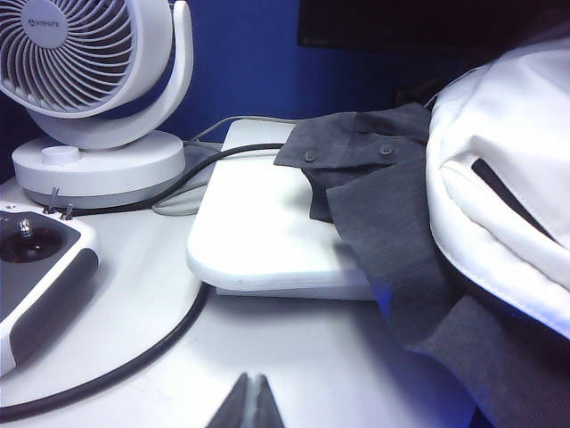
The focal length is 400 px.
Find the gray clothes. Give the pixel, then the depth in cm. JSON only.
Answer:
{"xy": [392, 224], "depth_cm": 26.6}

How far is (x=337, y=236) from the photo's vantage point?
0.347 metres

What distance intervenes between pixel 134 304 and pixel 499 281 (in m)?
0.275

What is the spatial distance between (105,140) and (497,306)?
1.510 ft

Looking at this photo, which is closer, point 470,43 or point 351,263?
point 351,263

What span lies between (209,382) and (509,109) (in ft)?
0.890

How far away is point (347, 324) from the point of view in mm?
332

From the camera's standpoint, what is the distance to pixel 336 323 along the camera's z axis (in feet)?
1.090

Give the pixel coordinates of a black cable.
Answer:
(137, 362)

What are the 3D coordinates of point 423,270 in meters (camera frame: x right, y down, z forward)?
(0.077, 0.033, 0.238)

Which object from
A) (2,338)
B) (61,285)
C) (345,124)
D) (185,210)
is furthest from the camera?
(185,210)

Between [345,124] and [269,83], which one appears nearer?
[345,124]

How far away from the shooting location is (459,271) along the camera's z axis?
0.724 feet

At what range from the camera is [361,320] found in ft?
1.103

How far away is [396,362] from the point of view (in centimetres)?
29.9

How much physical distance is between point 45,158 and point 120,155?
78mm

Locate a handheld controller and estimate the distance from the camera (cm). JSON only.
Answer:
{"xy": [36, 268], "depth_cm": 29.9}

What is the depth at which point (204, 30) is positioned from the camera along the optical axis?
63.8cm

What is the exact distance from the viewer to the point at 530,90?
0.926 ft

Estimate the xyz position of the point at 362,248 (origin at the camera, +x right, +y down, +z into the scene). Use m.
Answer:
(0.044, 0.021, 0.254)
